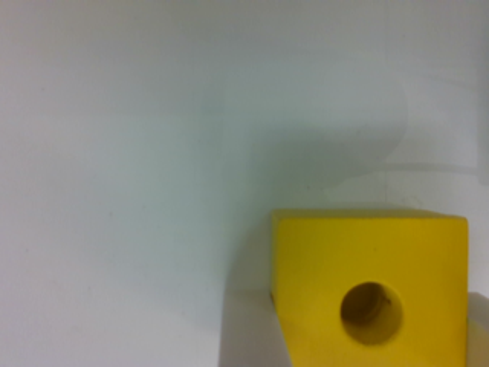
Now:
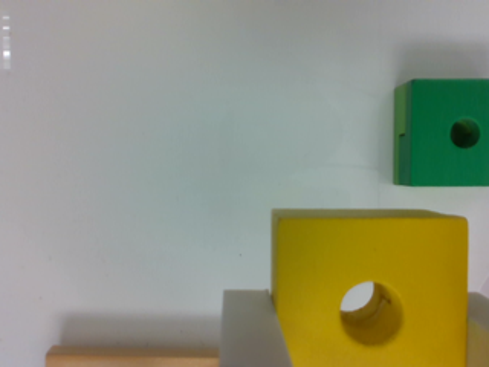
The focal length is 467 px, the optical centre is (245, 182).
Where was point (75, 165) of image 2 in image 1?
out of view
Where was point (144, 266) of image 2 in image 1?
[56, 349]
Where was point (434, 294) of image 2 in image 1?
moved
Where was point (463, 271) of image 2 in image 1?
moved
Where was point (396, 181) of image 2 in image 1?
out of view
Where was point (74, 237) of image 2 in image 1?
out of view
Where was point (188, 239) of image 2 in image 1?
[142, 294]
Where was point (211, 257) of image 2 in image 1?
[187, 329]
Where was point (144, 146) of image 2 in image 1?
[52, 113]
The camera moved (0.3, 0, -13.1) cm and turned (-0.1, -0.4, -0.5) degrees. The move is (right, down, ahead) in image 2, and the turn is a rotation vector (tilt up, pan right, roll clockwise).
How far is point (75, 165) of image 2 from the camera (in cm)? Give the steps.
Same point in image 1: out of view, so can't triangulate
Estimated depth: about 26.9 cm
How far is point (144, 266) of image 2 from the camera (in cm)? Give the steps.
Same point in image 1: (56, 349)
Lens distortion: small
Corrected for the turn = (56, 349) rotated by (0.1, 0.4, 0.5) degrees = (58, 346)
Disparity in x = 58 - 144 = -86 px
Pixels from centre = 58 - 245 = -187 px
Depth = (focal length * move right - pixels from centre * move ahead) / disparity = (467 * 0.3 - (-187) * (-13.1)) / (-86) = (140.1 - 2449.7) / (-86) = -2309.6 / (-86) = 26.9 cm
